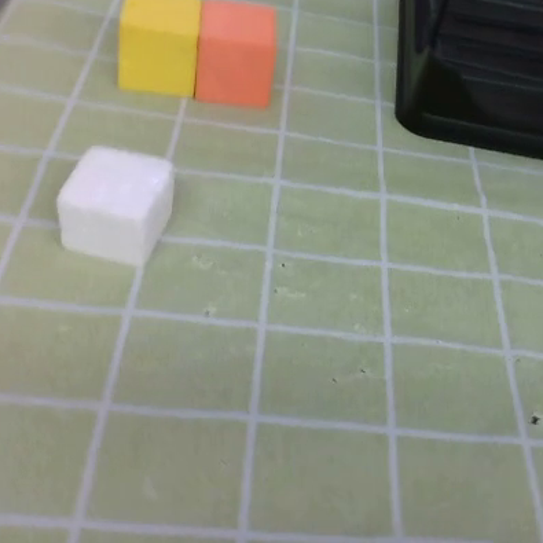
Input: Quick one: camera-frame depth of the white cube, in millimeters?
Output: 314 millimeters.
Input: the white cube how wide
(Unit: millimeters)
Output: 44 millimeters.
